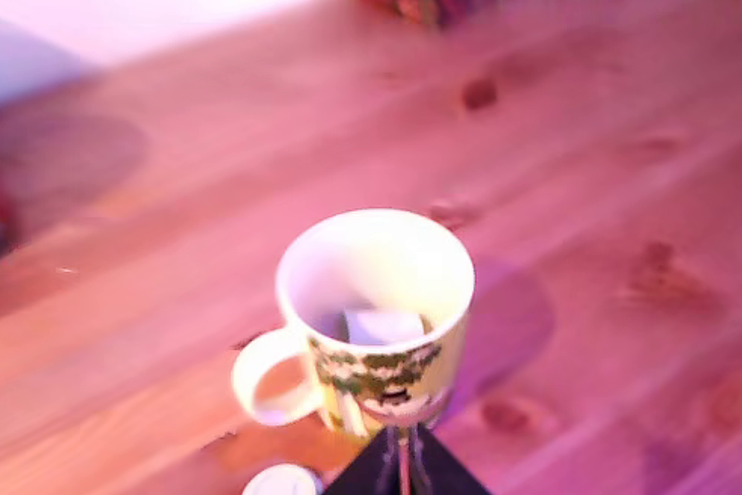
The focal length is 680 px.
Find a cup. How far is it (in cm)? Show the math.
Location: (364, 258)
Opposite edges: (334, 428), (376, 209)
Size in the image = sqrt((376 - 334)**2 + (428 - 209)**2) = 223 px
Real size ~ 10.1 cm
Distance from the camera = focal length * real size / size in the image = 680 * 10.1 / 223 = 30.8 cm
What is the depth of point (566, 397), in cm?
33.0
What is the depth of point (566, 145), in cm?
46.6
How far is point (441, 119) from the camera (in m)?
0.49
